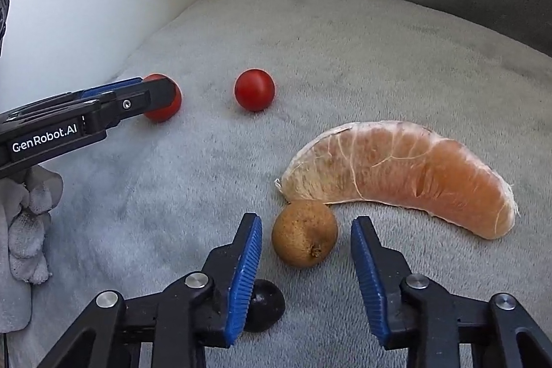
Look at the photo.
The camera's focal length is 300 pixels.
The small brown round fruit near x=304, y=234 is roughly 2.7 cm across.
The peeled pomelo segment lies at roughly 12.8 cm from the camera.
